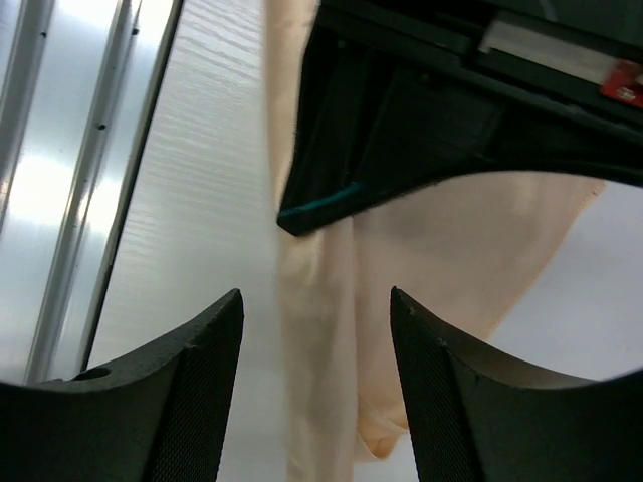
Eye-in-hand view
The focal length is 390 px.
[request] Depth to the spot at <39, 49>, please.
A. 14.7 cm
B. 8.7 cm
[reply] A
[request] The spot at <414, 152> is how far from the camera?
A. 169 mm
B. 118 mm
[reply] B
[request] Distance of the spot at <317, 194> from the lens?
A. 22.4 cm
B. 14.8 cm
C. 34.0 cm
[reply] B
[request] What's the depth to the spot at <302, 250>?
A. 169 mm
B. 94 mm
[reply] A
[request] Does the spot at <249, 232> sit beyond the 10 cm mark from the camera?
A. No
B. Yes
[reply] B
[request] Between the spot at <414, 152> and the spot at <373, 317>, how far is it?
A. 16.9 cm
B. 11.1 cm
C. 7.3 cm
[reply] B
